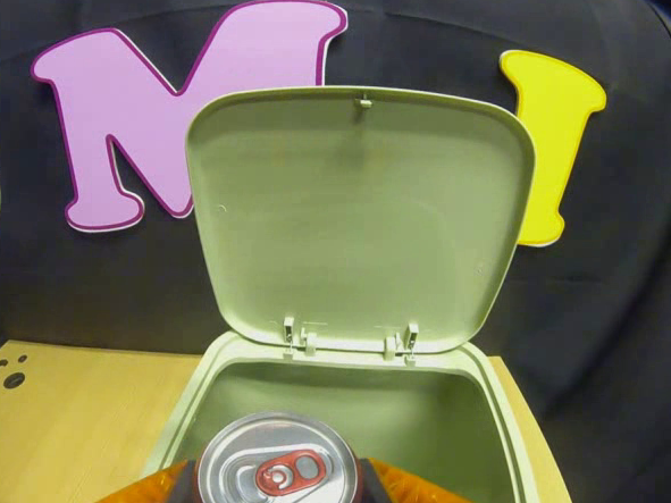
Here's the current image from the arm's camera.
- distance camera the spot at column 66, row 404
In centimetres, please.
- 44 cm
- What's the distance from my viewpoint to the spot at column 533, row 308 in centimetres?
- 53 cm
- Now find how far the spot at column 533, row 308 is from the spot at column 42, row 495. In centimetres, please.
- 82 cm
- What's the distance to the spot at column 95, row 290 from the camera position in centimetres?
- 46 cm
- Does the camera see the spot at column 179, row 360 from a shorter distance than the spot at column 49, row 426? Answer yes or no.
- no
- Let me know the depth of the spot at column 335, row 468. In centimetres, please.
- 11 cm
